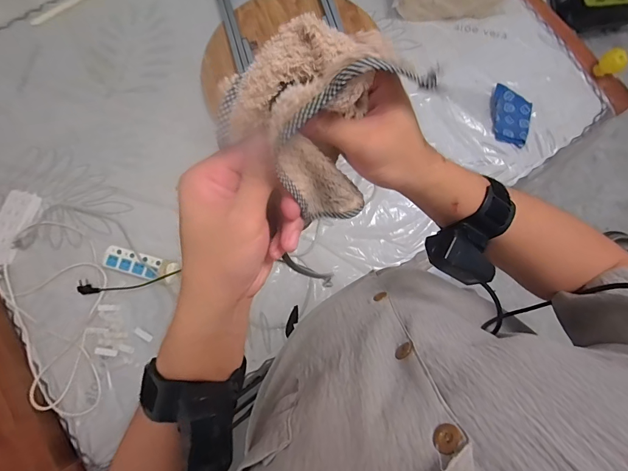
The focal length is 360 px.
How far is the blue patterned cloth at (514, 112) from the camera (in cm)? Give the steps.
Edges: (510, 88), (510, 144)
Real size ≈ 18.7 cm
Size in the image = 144 - 88 = 56 px
Depth = focal length · real size / size in the image = 360 · 18.7 / 56 = 120.2 cm
